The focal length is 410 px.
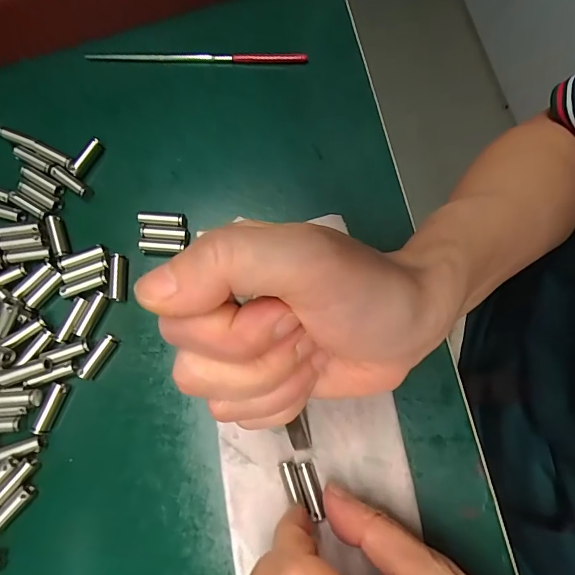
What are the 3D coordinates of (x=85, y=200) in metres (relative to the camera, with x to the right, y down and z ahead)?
(-0.115, -0.050, 0.231)

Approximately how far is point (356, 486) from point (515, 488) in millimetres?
180

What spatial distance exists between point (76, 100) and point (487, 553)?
324mm

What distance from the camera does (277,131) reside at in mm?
247

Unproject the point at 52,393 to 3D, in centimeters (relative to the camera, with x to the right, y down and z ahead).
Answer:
(-11.6, 5.2, 20.0)

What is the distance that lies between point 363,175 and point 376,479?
164 mm

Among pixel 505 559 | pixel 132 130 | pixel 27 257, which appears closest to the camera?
pixel 505 559

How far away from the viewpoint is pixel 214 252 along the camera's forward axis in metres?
0.104

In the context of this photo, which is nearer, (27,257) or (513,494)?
(27,257)

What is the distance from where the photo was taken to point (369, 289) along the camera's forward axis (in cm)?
11.5

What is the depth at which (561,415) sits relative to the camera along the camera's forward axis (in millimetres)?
248

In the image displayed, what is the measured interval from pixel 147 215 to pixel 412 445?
0.182 m

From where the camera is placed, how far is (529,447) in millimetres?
284

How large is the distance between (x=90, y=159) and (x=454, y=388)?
235 mm

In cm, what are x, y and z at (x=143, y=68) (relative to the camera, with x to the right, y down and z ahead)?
(-9.0, -13.7, 25.4)

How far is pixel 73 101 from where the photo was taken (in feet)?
0.805

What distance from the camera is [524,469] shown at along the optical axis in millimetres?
289

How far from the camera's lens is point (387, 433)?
0.192m

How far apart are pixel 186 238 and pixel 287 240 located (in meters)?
0.127

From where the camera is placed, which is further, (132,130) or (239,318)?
(132,130)

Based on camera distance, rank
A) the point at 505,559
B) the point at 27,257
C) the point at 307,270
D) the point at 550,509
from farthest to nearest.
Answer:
the point at 550,509 → the point at 27,257 → the point at 505,559 → the point at 307,270

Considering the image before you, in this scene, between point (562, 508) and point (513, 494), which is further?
point (513, 494)

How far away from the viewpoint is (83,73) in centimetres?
25.1
